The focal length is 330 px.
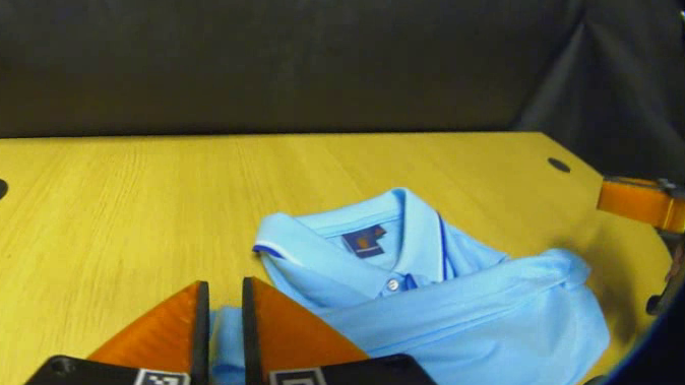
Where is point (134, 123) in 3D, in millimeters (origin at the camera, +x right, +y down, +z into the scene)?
(-229, -86, 300)

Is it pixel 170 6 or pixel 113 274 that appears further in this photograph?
pixel 170 6

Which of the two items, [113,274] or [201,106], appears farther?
[201,106]

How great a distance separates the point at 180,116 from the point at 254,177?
0.126 metres

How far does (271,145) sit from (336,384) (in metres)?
0.317

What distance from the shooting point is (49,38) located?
0.190 m

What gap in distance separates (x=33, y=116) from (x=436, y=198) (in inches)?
18.55

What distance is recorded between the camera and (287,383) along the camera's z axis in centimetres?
7.1

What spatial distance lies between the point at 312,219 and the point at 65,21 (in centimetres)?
32.8

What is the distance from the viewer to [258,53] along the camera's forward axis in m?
0.307

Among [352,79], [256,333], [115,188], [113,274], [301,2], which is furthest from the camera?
[352,79]

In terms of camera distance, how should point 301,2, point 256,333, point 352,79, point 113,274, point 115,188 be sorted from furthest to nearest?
1. point 352,79
2. point 301,2
3. point 115,188
4. point 113,274
5. point 256,333

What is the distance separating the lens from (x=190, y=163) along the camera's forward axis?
0.292 m

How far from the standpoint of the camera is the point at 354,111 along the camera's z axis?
40.6 cm

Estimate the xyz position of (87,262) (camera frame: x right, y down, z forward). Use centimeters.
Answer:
(-16.3, 6.2, 16.5)

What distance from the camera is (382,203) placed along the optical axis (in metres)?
0.289

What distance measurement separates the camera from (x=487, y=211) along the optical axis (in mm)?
336

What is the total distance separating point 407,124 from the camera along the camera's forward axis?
1.506ft

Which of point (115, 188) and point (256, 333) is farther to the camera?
point (115, 188)

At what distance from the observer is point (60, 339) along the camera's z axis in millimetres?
114

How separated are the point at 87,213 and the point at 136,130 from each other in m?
0.154

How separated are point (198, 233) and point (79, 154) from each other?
0.608ft

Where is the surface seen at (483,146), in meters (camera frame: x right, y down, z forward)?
(0.232, -0.071, 0.486)
